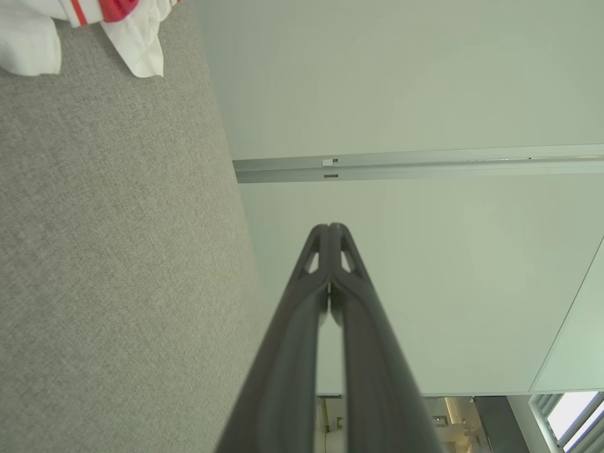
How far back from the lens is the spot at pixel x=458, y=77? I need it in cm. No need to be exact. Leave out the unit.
59
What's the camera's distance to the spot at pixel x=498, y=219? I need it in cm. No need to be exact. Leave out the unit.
77
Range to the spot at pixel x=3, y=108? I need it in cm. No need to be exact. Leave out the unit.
13
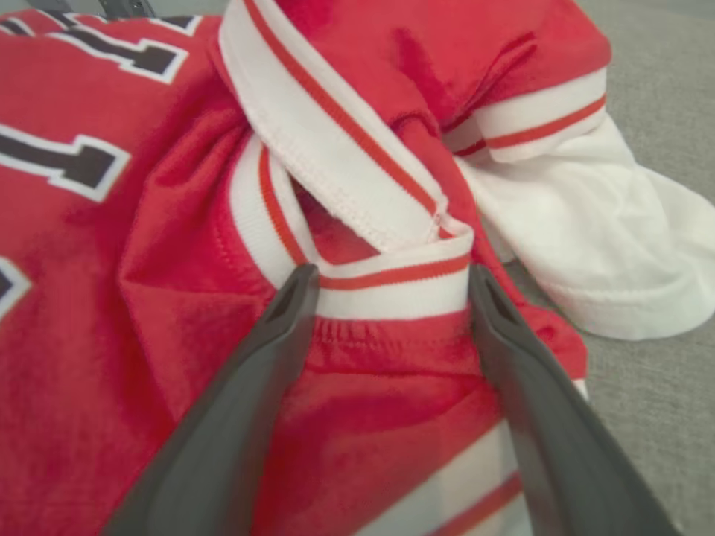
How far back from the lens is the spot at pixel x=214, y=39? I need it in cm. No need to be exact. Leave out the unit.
10
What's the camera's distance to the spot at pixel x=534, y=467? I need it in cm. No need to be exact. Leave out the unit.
6
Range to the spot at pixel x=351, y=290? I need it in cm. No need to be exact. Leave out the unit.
9
